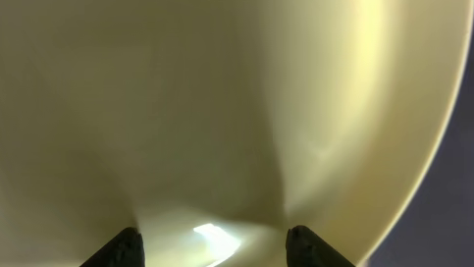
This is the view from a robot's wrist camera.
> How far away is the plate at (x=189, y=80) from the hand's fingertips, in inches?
Approximately 1.9 inches.
